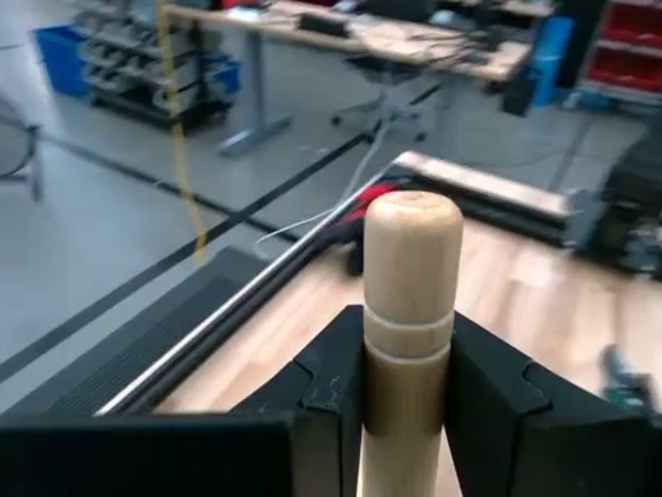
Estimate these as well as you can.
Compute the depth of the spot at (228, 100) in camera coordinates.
about 330.7 cm

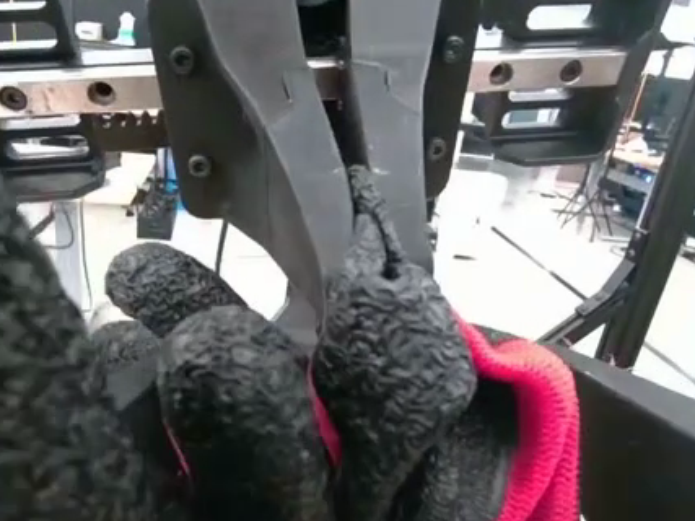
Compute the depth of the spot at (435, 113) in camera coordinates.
about 12.6 cm

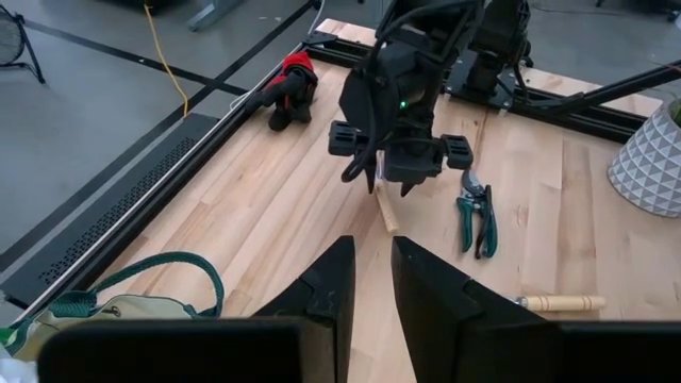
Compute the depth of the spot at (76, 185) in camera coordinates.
about 157.3 cm

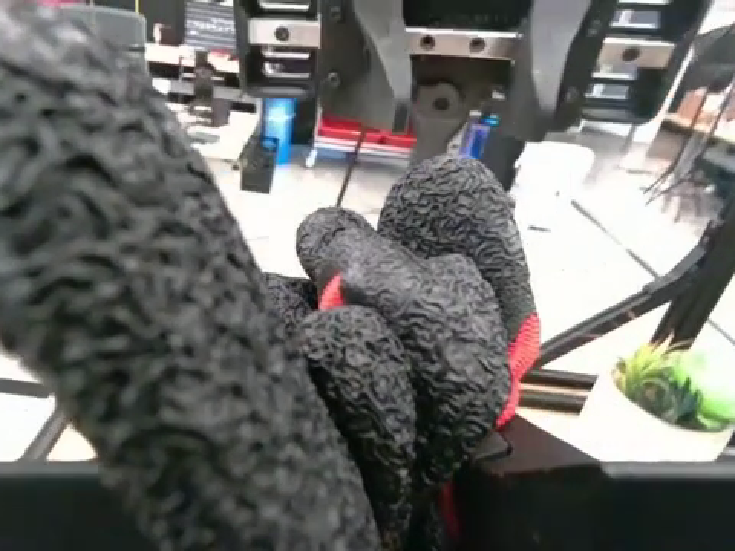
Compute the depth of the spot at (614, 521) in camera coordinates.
about 3.8 cm

